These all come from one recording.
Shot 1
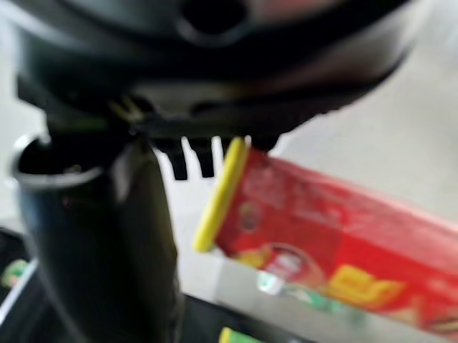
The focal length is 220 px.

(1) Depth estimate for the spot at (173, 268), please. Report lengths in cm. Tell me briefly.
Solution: Estimated at 9.9 cm.
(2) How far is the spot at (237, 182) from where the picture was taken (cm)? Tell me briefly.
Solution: It's about 10.7 cm away.
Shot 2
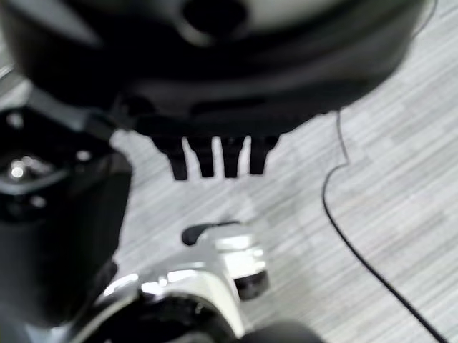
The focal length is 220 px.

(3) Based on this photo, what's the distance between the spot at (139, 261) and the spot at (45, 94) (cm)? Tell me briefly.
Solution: About 71.7 cm, straight-line.
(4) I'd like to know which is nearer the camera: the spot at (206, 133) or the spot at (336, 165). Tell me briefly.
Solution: the spot at (206, 133)
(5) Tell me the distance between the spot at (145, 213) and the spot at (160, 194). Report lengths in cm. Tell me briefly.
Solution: Estimated: 8.0 cm.
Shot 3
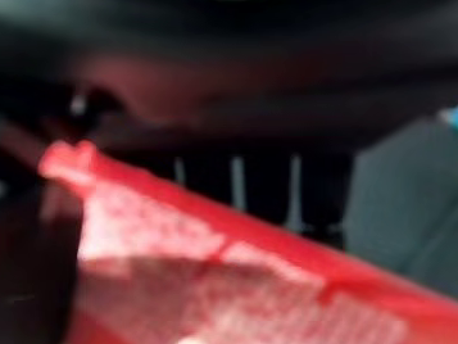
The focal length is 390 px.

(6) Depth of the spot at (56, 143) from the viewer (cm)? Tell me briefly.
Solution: About 7.9 cm.
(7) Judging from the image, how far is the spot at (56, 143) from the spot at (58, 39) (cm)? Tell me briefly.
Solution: Roughly 3.0 cm in a straight line.
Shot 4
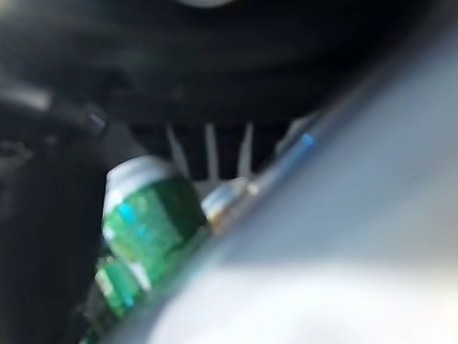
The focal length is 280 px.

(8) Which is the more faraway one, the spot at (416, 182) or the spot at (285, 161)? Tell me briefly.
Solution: The spot at (285, 161), by depth.
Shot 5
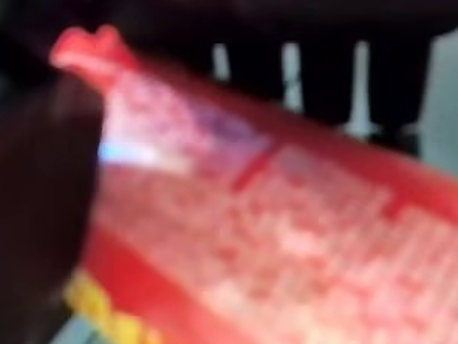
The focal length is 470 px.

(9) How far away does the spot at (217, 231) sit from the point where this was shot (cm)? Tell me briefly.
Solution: The spot at (217, 231) sits about 8.7 cm away.
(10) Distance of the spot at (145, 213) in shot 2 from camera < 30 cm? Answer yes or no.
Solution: no
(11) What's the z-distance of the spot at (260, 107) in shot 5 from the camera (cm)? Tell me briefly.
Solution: It's about 9.8 cm away.
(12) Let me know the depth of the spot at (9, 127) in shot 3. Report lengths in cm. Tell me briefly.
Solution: Looks like 7.4 cm.
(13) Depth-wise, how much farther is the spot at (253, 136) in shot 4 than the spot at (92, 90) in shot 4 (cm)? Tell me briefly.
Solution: 3.3 cm, approximately.
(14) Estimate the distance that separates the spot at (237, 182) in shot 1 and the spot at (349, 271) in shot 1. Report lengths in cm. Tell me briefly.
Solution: It comes to 8.4 cm.
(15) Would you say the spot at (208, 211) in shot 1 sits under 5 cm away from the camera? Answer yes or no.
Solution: no
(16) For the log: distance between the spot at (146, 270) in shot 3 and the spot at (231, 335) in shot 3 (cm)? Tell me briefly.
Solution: Roughly 2.7 cm in a straight line.
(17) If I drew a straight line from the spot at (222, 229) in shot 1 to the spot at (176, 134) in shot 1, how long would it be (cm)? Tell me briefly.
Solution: Looks like 5.7 cm.
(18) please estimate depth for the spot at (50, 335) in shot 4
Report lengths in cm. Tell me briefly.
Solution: Roughly 7.3 cm from the viewpoint.
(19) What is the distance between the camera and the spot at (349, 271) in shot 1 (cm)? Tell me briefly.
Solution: The depth is 12.2 cm.
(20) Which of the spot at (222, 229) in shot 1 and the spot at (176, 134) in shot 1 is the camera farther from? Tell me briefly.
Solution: the spot at (222, 229) in shot 1
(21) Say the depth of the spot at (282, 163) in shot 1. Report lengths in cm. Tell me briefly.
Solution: The depth is 11.5 cm.
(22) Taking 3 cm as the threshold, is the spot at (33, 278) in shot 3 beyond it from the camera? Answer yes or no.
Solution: yes
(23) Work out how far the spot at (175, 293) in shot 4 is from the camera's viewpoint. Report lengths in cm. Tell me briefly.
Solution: 6.3 cm or so.
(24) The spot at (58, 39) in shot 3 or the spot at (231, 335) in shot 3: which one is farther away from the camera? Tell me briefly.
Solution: Farther: the spot at (231, 335) in shot 3
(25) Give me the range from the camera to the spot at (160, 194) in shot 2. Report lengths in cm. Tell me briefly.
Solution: Looks like 69.7 cm.
